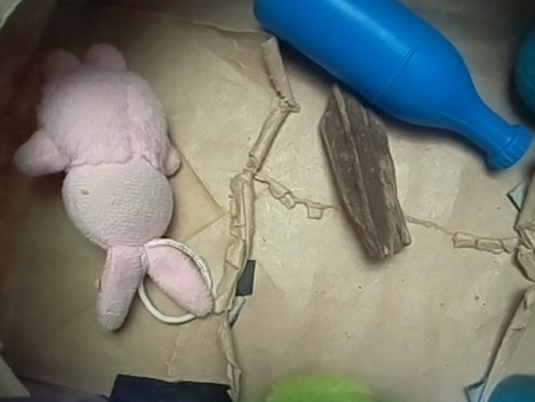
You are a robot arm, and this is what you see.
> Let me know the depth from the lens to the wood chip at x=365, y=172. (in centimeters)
16.2cm
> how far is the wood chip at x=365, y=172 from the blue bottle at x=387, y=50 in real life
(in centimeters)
4.1cm
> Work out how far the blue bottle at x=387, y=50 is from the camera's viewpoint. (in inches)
5.9in
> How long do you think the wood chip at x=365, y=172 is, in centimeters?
6.6cm
